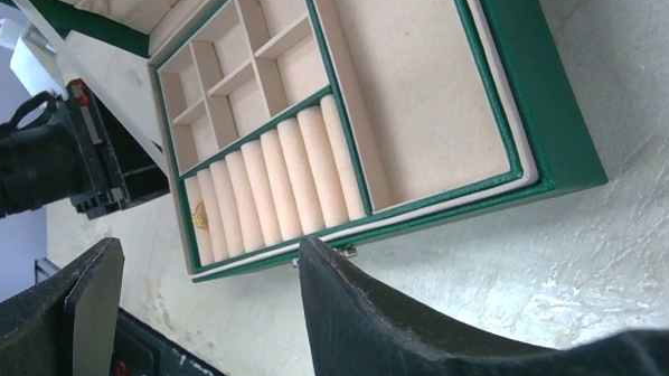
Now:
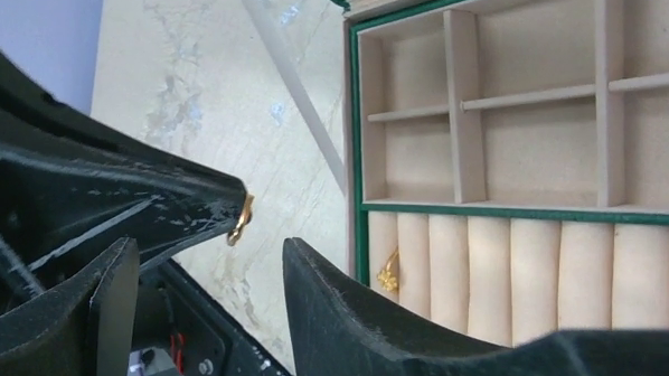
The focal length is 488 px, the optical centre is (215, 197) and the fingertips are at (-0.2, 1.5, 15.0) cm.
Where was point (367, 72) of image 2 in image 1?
[170, 95]
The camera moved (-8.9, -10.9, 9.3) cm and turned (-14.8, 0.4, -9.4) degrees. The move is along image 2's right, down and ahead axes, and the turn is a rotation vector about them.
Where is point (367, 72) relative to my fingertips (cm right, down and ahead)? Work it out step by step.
In image 1: (170, 95)
Lens distortion: small
Without the rotation = (170, 95) rotated by (14.8, -0.4, 9.4) degrees = (192, -54)
Parallax in x = 192 − 367 = -175 px
Pixels from centre = 192 − 215 = -23 px
Depth = (focal length × move right − pixels from centre × move ahead) ÷ parallax = (488 × (-8.9) − (-23) × 9.3) ÷ (-175) = (-4343.2 − (-213.9)) ÷ (-175) = -4129.3 ÷ (-175) = 23.6 cm
Right of the camera = (x − centre x) × depth ÷ focal length = (367 − 215) × 23.6 ÷ 488 = 7.4 cm
Down from the camera = (y − centre y) × depth ÷ focal length = (72 − 197) × 23.6 ÷ 488 = -6.0 cm
Offset = (right, down, depth) − fingertips = (7.4, -6.0, 23.6) − (-0.2, 1.5, 15.0) = (7.6, -7.5, 8.6) cm
If I closed now, would that point be between the fingertips? no
